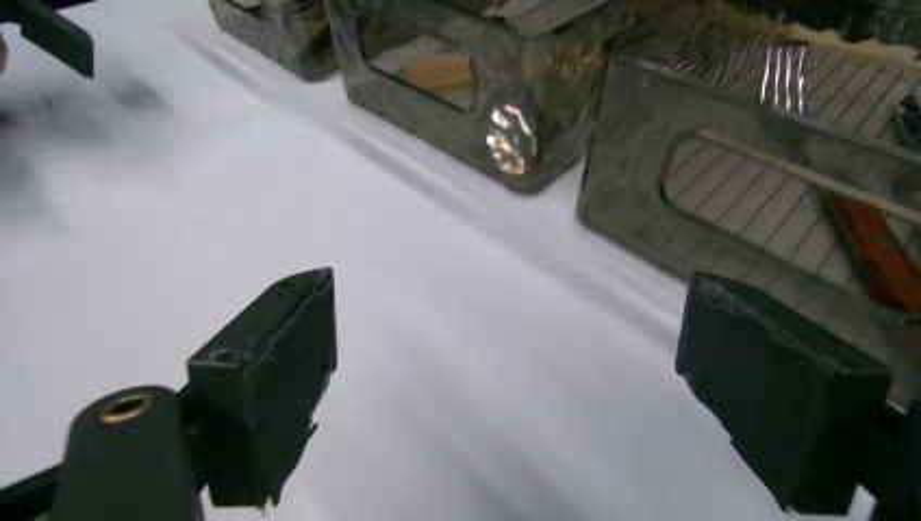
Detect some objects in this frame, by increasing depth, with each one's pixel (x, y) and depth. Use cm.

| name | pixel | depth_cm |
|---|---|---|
| brown wooden handle utensil | [887, 270] | 17.0 |
| gray transparent plastic bin | [505, 90] | 19.2 |
| gray transparent plastic bin | [685, 172] | 22.9 |
| beige wooden block | [446, 70] | 28.5 |
| gray transparent plastic bin | [292, 33] | 29.2 |
| metal fork | [785, 64] | 29.7 |

